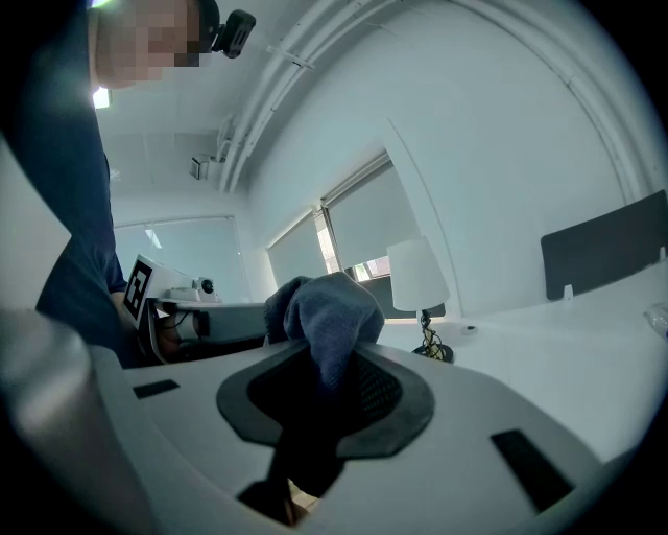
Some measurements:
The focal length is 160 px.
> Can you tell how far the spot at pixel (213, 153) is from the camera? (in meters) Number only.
1.61
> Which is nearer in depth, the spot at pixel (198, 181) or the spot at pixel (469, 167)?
spot at pixel (469, 167)
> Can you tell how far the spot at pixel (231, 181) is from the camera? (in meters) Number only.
1.87
